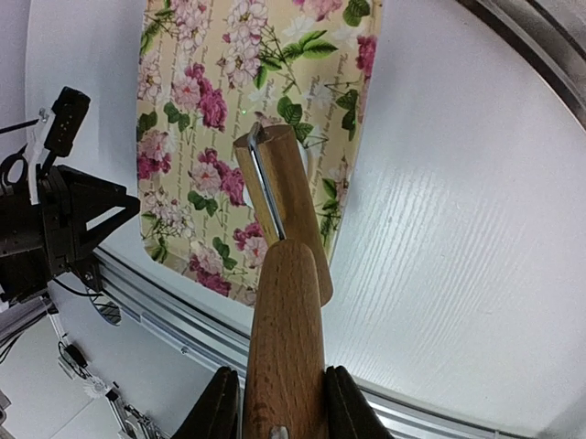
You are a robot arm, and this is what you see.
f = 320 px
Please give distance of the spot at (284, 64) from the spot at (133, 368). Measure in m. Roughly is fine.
That's roughly 0.60 m.

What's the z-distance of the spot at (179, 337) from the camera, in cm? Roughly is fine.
The camera is 40 cm from the spot at (179, 337).

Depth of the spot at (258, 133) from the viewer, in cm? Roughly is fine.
14 cm from the camera.

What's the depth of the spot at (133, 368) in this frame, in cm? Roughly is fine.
Depth: 53 cm.

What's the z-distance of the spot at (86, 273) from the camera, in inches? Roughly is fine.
I'd say 17 in.

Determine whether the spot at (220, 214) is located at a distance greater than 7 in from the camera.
yes

